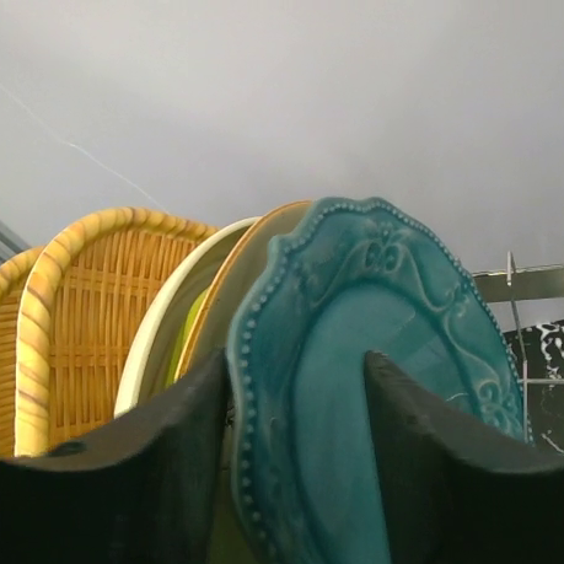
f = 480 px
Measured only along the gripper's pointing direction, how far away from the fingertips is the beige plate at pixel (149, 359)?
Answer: Approx. 0.5 centimeters
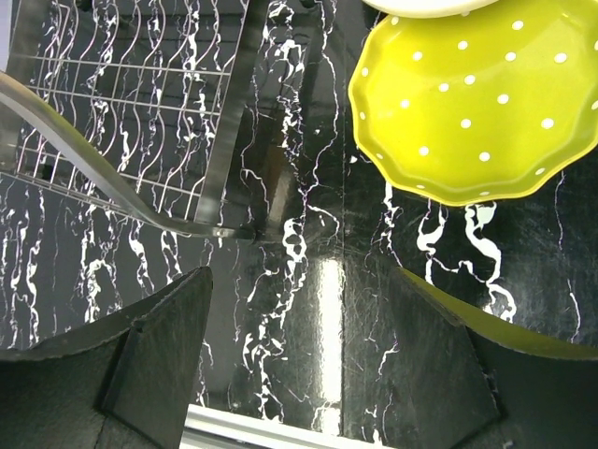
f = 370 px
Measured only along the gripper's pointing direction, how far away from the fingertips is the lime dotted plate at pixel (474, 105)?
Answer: Approx. 18.7 centimeters
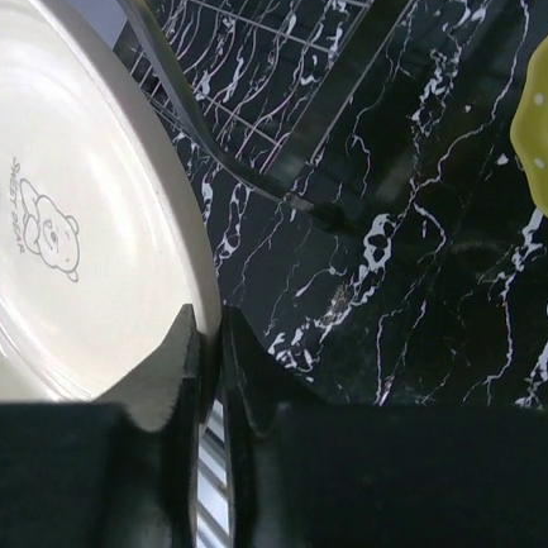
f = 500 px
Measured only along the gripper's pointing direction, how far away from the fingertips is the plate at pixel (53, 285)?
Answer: Approx. 3.4 centimeters
